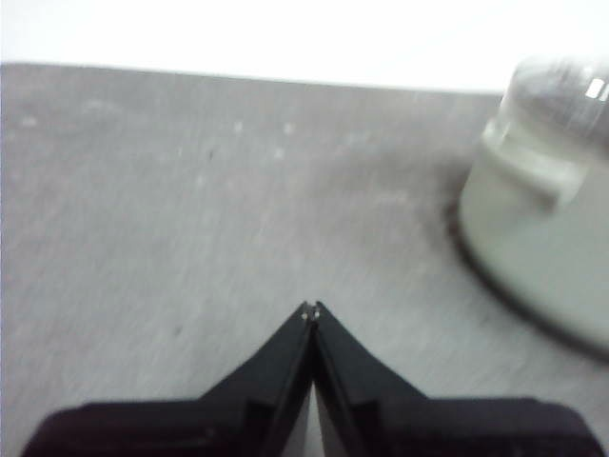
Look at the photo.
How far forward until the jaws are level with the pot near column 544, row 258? Approx. 0.147 m
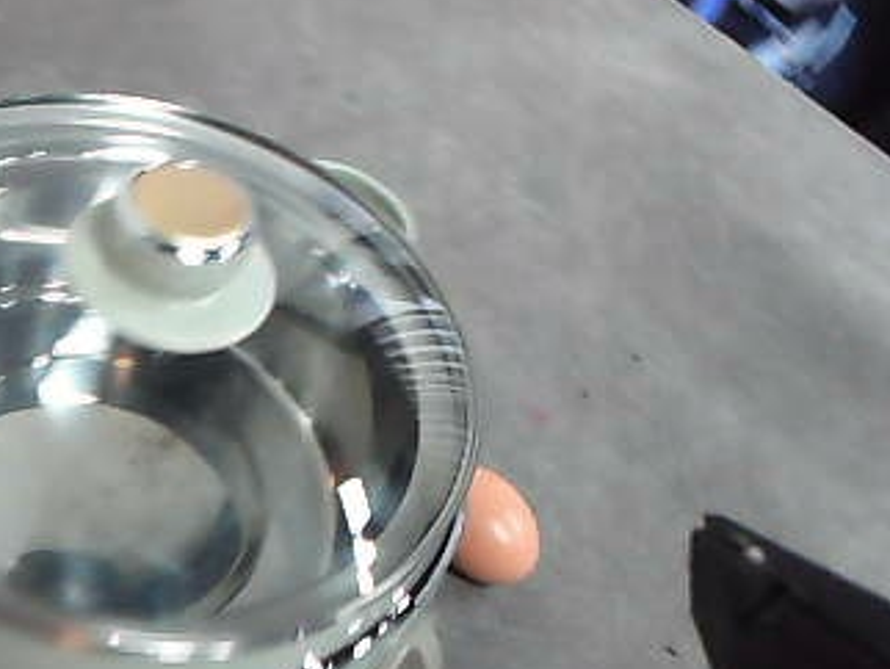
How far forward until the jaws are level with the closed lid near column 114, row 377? Approx. 0.372 m
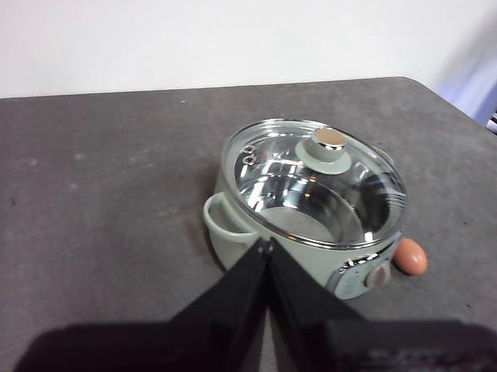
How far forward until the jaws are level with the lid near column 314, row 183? Approx. 0.414 m
